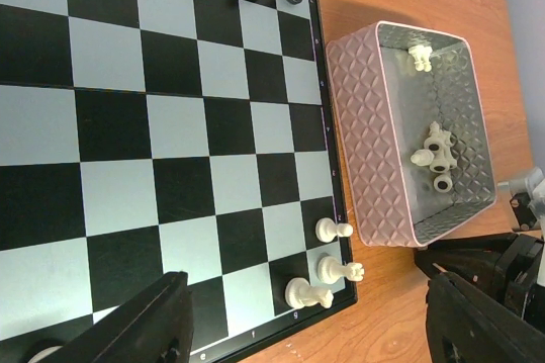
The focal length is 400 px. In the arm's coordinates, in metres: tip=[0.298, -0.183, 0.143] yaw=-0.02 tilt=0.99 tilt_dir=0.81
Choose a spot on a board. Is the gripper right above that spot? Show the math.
Board: pixel (161, 140)
Going straight down, the gripper lands at: (127, 275)
Offset right in the image ≈ 0.010 m
Offset up in the image ≈ 0.063 m
Image right, in the arm's axes = (cos(yaw), sin(yaw)) = (cos(-0.02), sin(-0.02)) = (1.000, -0.020)
Image up, in the arm's axes = (-sin(yaw), cos(yaw)) = (0.020, 1.000)
Move = offset right · image right + offset up · image up = 0.010 · (1.000, -0.020) + 0.063 · (0.020, 1.000) = (0.011, 0.063) m
Goal = tip + move = (0.298, -0.183) + (0.011, 0.063) = (0.309, -0.120) m
Distance to move = √(0.011² + 0.063²) = 0.064 m
Lined up (within 0.02 m)? 0.064 ≥ 0.02, so no
